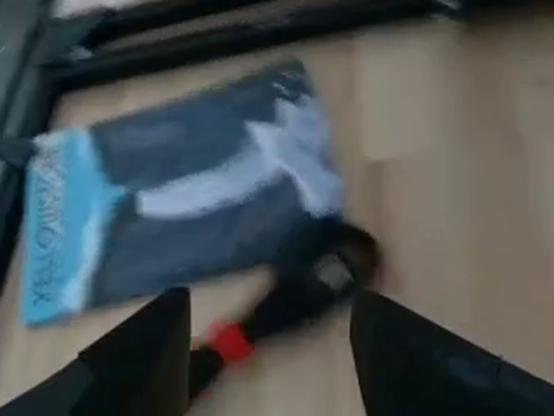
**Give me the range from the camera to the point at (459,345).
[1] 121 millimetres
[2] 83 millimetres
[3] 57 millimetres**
2

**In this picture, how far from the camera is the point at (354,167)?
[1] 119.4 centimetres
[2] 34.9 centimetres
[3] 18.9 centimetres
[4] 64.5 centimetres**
2

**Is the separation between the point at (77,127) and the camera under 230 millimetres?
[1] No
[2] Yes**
1

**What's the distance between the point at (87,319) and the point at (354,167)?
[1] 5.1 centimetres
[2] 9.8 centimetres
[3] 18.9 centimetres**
3

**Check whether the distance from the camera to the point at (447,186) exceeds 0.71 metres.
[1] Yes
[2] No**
2

